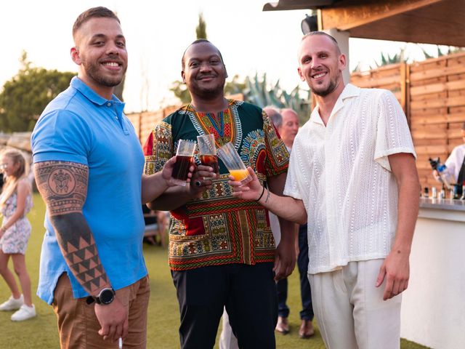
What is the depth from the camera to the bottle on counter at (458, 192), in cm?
477.7
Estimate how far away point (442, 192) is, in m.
4.898
